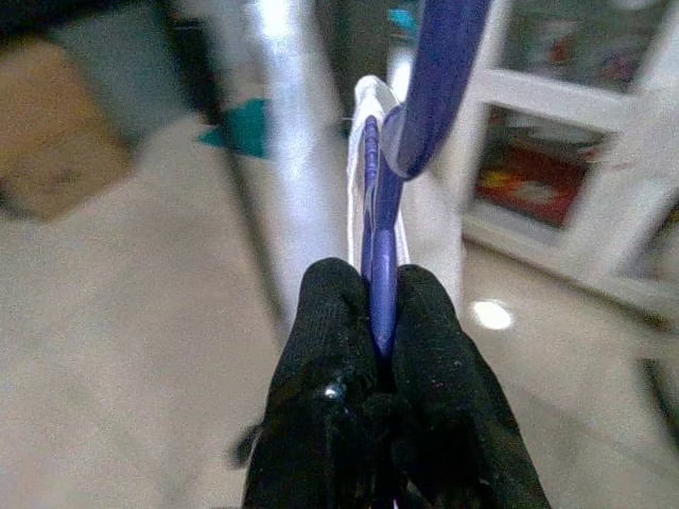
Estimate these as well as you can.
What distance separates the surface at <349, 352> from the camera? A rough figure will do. Around 6 centimeters.
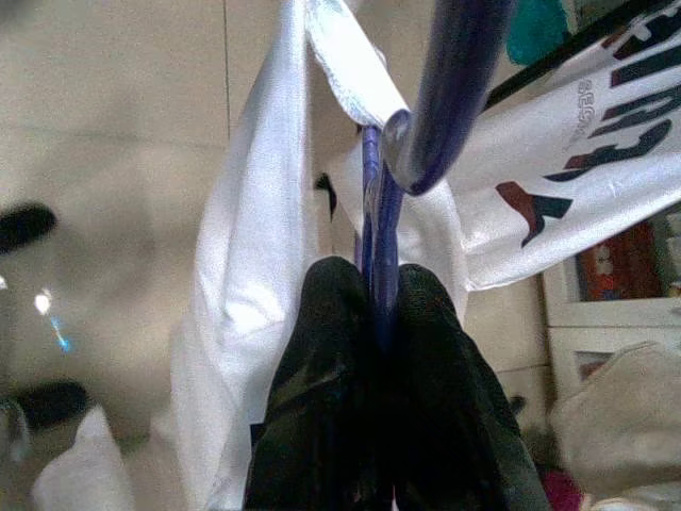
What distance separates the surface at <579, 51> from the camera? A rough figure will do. Around 51 centimeters.
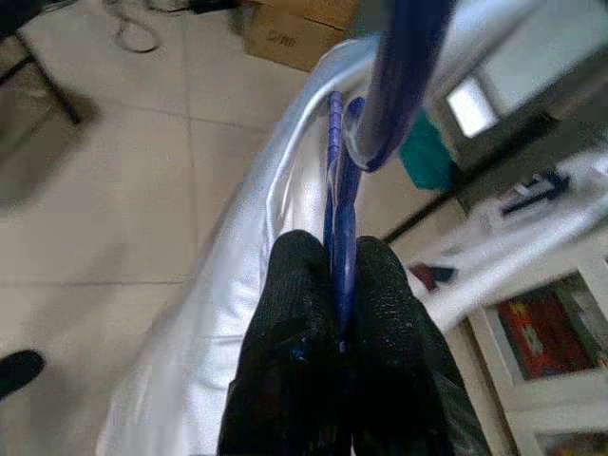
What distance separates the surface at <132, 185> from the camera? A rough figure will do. Around 92 centimeters.
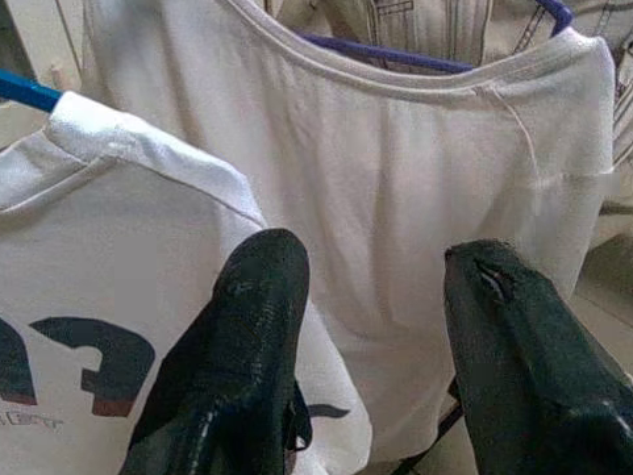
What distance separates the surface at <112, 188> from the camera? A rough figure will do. Around 19 centimeters.
